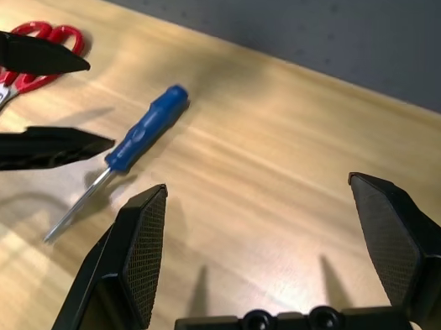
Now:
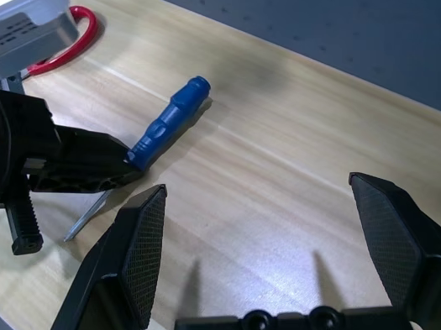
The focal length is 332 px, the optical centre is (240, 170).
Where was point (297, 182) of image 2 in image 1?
[279, 184]
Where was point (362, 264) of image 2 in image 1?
[346, 262]
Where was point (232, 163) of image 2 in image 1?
[213, 168]
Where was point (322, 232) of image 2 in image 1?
[304, 232]
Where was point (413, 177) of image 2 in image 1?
[395, 174]
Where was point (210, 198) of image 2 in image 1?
[192, 203]
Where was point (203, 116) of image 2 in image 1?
[182, 121]
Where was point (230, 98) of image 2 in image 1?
[211, 105]
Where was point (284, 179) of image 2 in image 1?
[265, 181]
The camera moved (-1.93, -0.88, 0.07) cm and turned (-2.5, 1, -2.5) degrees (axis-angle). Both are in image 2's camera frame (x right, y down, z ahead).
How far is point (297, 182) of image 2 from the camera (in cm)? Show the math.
In image 1: (279, 184)
Lens distortion: small
With the camera's turn undone = (279, 184) rotated by (2.5, -1, 2.5) degrees = (273, 171)
Parallax in x = 273 - 297 = -24 px
Pixels from centre = 273 - 240 = 33 px
Depth = (focal length * move right - pixels from centre * move ahead) / parallax = (332 * (-1.93) - 33 * 0.07) / (-24) = (-640.76 - 2.31) / (-24) = -643.07 / (-24) = 26.8 cm
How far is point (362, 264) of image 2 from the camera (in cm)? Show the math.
In image 1: (346, 262)
Lens distortion: small
With the camera's turn undone = (346, 262) rotated by (2.5, -1, 2.5) degrees = (335, 250)
Parallax in x = 335 - 362 = -27 px
Pixels from centre = 335 - 240 = 95 px
Depth = (focal length * move right - pixels from centre * move ahead) / parallax = (332 * (-1.93) - 95 * 0.07) / (-27) = (-640.76 - 6.65) / (-27) = -647.41 / (-27) = 24.0 cm
